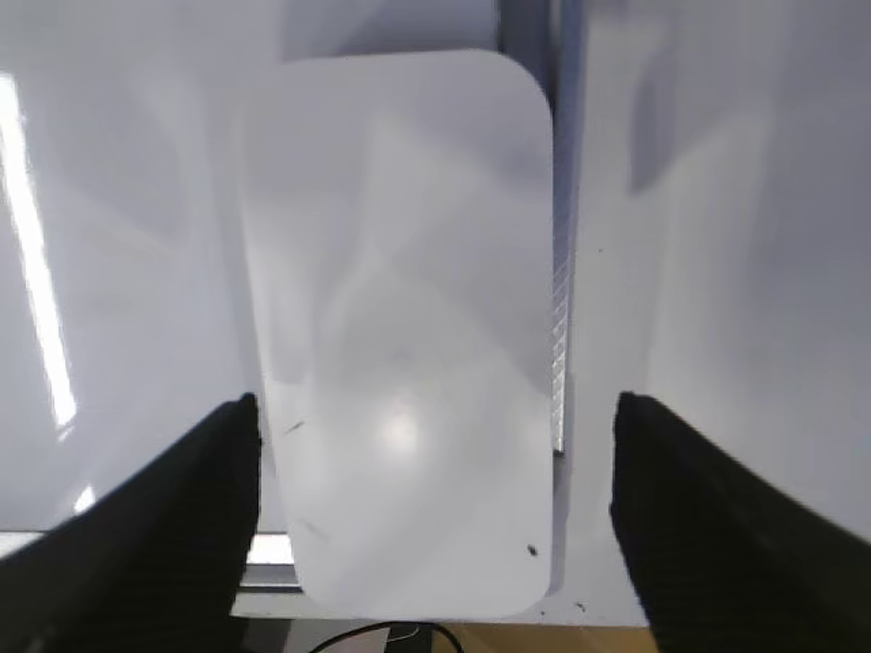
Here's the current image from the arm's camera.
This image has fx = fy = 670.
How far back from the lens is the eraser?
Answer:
around 13.4 cm
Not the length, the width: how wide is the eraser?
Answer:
around 5.9 cm
